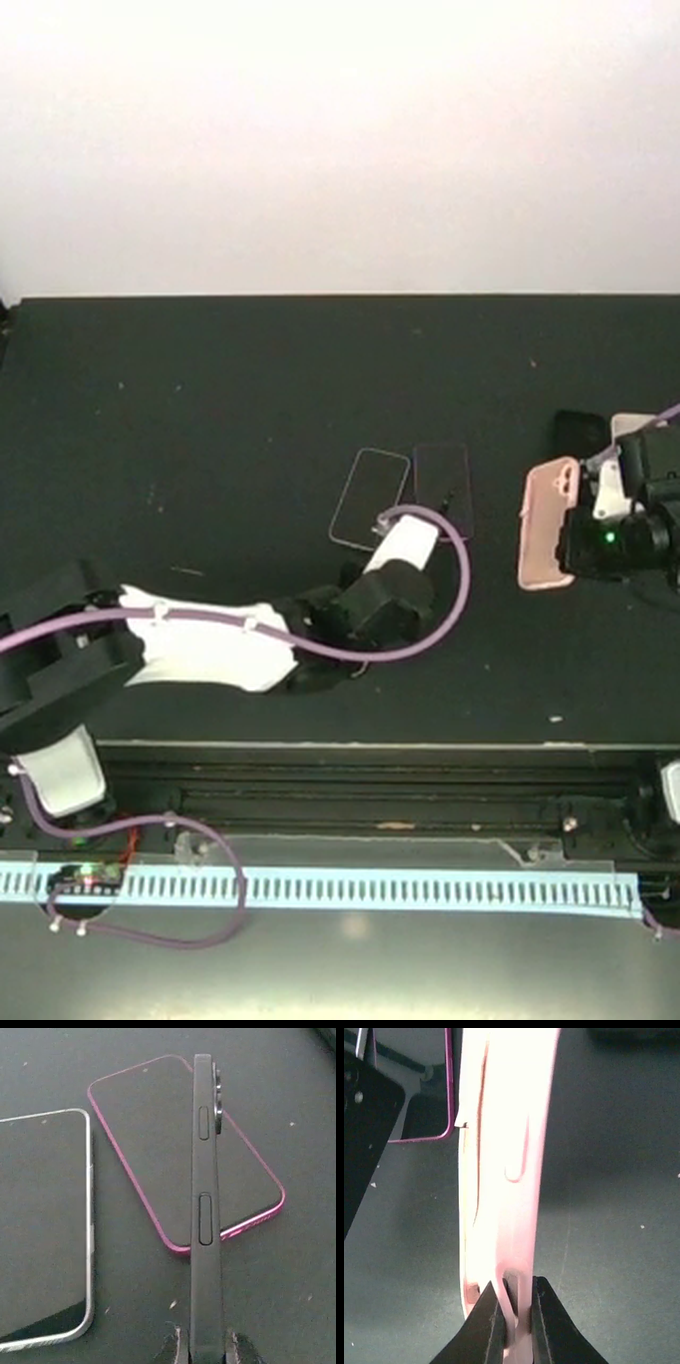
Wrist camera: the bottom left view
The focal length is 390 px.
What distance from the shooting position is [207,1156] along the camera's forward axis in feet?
0.362

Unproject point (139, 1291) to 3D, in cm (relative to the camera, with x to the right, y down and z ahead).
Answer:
(-1.3, 4.7, 19.1)

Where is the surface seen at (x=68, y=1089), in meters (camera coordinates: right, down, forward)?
(-0.070, -0.075, 0.289)

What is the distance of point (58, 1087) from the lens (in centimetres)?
29.2

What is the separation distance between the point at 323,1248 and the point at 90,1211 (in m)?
0.124

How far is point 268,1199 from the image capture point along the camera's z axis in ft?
0.682

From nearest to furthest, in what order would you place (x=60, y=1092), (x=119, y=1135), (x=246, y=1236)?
(x=246, y=1236)
(x=119, y=1135)
(x=60, y=1092)

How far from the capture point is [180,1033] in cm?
31.7

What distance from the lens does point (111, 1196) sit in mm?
227

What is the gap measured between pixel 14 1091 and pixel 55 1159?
0.290 ft

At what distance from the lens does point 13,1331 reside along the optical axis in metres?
0.181

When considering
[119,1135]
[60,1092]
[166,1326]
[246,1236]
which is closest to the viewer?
[166,1326]

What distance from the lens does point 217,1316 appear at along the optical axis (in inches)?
3.27

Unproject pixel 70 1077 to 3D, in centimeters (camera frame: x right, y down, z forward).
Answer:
(-7.0, -8.6, 29.7)

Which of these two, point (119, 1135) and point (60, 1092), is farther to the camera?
point (60, 1092)

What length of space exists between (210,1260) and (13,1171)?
0.179m

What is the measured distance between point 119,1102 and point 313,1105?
12.7cm

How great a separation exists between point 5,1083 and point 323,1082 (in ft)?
0.749

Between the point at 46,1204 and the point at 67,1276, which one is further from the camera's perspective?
the point at 46,1204

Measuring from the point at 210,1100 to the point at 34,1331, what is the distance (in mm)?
130

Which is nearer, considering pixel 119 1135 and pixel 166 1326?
pixel 166 1326

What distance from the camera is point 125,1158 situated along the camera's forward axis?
0.236 meters

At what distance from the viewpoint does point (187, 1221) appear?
0.674 feet
